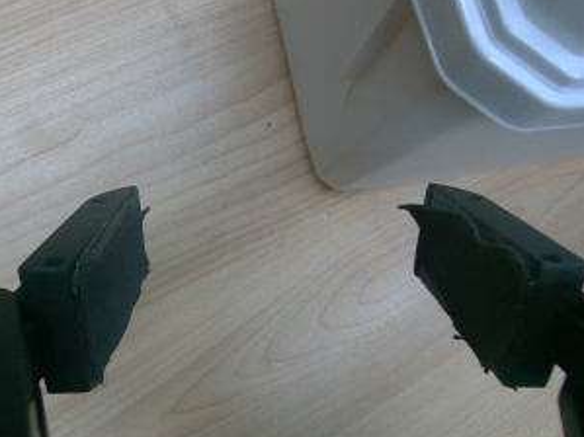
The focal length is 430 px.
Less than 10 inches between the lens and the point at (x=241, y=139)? yes
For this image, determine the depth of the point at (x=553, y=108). 92 millimetres
